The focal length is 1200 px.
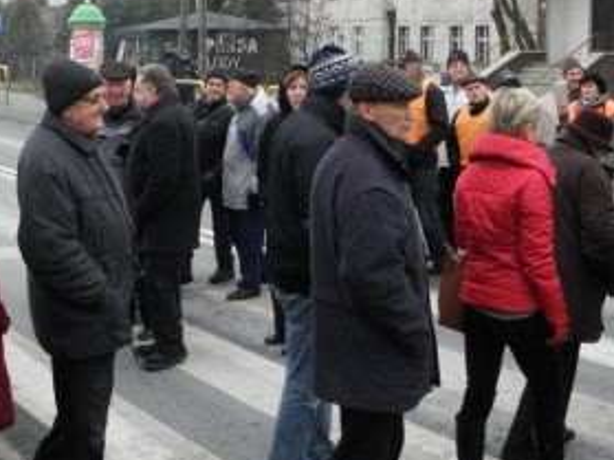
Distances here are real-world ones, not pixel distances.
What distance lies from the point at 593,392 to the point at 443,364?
107cm

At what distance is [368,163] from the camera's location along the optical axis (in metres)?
4.31

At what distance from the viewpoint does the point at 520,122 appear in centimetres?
502

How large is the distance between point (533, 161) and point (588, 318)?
0.99 metres

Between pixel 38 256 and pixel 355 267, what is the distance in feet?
4.32

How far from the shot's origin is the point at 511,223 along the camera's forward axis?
499 cm

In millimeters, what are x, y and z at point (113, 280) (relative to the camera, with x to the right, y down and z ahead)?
(-793, 205, 4923)

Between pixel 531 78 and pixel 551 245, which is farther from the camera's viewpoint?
pixel 531 78

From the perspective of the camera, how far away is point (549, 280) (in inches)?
196

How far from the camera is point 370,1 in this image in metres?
53.6

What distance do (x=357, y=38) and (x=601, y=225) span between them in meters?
50.0

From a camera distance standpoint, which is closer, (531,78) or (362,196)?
(362,196)

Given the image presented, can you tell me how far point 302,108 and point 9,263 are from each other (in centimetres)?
693

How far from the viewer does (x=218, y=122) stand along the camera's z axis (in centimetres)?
1004

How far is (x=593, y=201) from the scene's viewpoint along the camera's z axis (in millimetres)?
5448

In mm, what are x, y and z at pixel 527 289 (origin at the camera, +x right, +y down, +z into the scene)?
(916, 244, 5019)

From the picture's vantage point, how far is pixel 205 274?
437 inches

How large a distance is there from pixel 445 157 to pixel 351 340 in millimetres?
7398

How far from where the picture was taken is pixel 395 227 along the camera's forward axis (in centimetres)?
427

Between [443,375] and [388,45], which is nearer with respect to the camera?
[443,375]

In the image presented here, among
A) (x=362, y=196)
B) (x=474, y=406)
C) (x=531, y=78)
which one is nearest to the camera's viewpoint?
(x=362, y=196)

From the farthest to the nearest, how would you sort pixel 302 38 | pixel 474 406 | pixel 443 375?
1. pixel 302 38
2. pixel 443 375
3. pixel 474 406

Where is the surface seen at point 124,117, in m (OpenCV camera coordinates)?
(-1.33, -0.82, 8.70)
